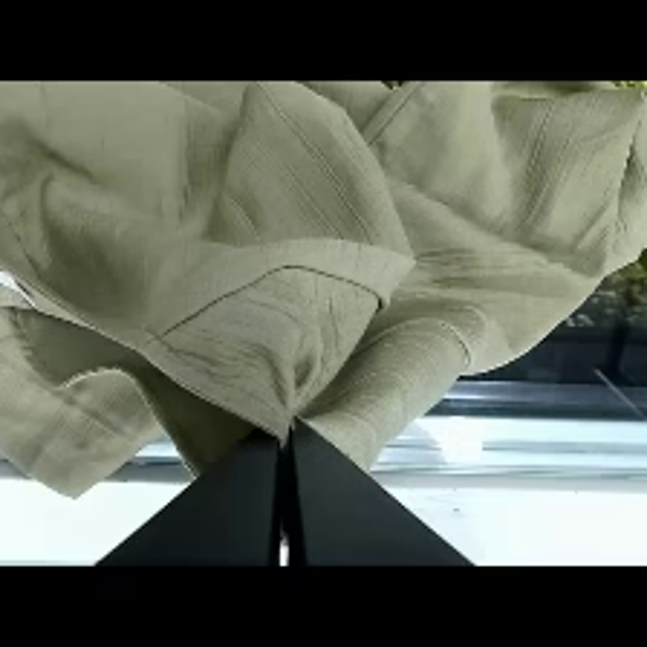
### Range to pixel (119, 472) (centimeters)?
40.3

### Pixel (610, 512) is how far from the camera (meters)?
0.418

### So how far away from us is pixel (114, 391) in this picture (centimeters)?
37.2

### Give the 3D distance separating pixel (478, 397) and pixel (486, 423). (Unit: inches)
0.7

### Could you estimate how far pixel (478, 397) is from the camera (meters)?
0.389

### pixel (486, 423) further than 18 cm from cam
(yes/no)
yes

